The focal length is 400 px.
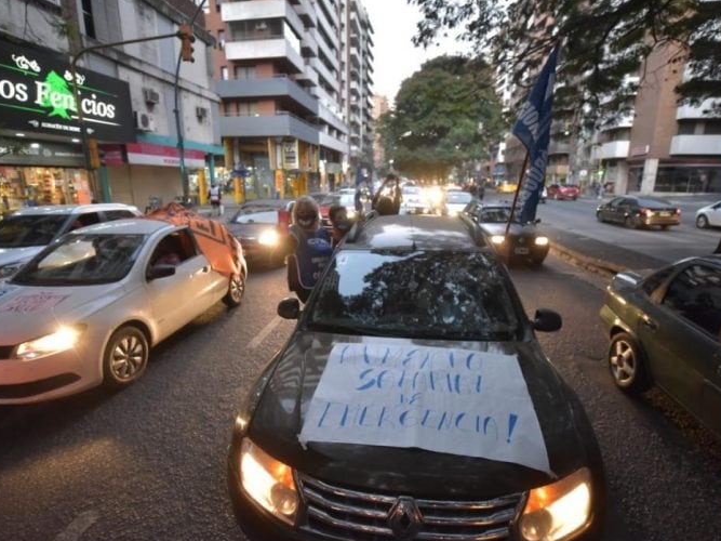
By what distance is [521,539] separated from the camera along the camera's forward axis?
5.35 feet

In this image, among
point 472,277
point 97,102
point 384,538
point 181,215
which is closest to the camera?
point 384,538

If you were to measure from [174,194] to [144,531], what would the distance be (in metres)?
22.6

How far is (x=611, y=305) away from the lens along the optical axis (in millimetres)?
4451

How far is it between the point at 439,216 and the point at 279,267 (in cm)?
588

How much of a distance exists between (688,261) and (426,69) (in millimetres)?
55543

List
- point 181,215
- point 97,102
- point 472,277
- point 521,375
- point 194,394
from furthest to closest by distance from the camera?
point 97,102 > point 181,215 > point 194,394 > point 472,277 > point 521,375

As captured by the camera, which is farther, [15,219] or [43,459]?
[15,219]

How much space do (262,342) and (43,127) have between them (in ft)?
41.5

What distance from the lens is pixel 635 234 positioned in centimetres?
1579

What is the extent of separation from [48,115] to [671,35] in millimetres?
16933

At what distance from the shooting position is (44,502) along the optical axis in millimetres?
2655

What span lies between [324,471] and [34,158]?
1560cm

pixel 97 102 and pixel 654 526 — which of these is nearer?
pixel 654 526

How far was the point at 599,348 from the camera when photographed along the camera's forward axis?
16.5 ft

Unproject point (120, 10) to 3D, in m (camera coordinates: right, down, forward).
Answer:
(-9.90, -10.73, 16.67)

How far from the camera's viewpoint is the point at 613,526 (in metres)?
2.41

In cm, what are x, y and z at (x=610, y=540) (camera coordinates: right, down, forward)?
(147, 159, 232)

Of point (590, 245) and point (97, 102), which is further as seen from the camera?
point (97, 102)

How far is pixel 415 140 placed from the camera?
166 feet

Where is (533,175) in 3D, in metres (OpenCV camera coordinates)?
(2.44, -1.33, 5.58)

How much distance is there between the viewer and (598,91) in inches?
353

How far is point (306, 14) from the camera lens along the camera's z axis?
38.8 metres
